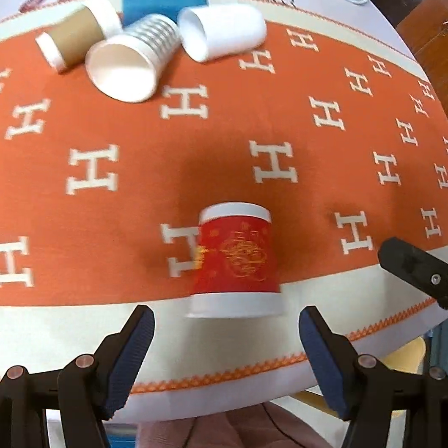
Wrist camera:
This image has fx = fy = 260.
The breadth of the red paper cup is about 0.06m.
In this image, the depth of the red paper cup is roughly 0.17m.
